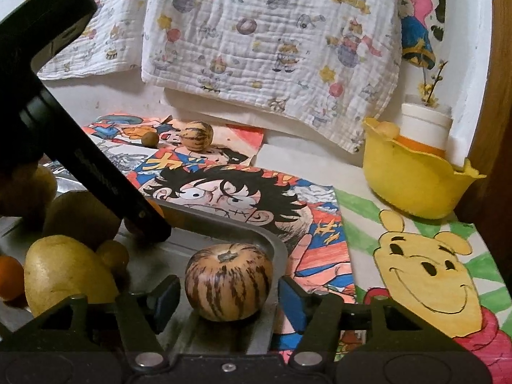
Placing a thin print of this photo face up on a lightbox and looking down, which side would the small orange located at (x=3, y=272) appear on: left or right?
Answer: Left.
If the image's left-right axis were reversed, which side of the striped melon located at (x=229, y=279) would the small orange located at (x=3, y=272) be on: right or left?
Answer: Right.
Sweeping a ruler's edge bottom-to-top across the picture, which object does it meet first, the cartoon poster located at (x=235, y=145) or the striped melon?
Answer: The striped melon.
